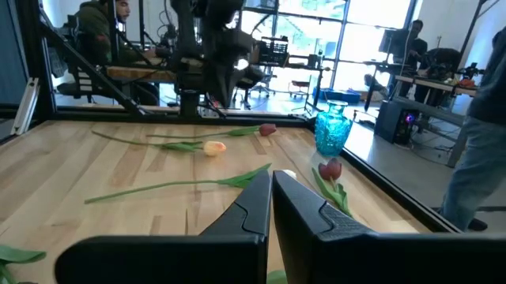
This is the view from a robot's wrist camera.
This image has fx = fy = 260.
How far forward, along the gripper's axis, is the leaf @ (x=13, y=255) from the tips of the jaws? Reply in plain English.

11.5 cm along the approach axis.

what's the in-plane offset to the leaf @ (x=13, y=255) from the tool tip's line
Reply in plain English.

Approximately 26.5 cm left and 15.7 cm down.

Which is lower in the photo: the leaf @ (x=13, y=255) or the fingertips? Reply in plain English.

The leaf @ (x=13, y=255) is lower in the photo.

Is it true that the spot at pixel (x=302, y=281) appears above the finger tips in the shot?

No.

